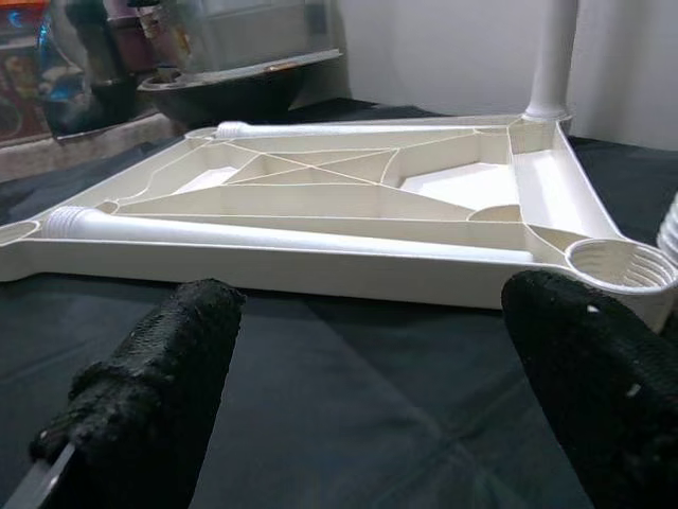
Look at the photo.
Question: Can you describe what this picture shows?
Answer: Two black gripper fingers point toward an upturned white plastic frame with round corner sockets, with white legs lying in it and one standing upright at a back corner, all on a dark cloth.

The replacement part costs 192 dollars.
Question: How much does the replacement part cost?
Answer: The replacement part costs 192 dollars.

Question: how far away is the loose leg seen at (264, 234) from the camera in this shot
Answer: Somewhere near 26.6 centimetres.

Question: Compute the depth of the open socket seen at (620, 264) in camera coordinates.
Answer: Close to 20.0 centimetres.

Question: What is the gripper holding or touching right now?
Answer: Nothing, it looks empty.

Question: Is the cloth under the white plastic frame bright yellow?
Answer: No, the cloth is dark, close to black.

